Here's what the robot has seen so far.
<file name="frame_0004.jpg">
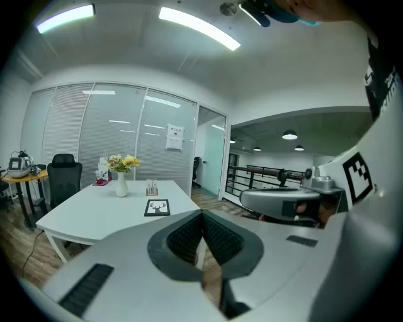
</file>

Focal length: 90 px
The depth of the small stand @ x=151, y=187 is 75cm.
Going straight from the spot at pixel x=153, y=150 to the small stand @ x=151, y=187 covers 104cm.
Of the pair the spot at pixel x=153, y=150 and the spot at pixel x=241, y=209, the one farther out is the spot at pixel x=241, y=209.
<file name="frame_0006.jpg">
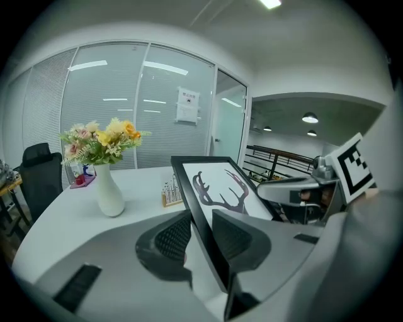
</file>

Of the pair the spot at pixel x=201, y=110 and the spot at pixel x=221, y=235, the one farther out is the spot at pixel x=201, y=110.
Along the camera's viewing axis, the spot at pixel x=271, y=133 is 473cm out.
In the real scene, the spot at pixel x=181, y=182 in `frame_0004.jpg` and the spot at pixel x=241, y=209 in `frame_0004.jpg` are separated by 150cm, point to point.
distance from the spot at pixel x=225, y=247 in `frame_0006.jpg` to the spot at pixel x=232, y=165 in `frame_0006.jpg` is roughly 15cm
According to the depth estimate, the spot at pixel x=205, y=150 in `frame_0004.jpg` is 312cm from the camera.
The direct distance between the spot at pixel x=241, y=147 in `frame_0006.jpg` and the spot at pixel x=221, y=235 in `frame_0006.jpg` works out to 216cm.
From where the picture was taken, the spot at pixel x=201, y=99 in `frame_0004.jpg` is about 202cm away.
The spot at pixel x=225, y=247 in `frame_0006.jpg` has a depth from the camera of 8cm.
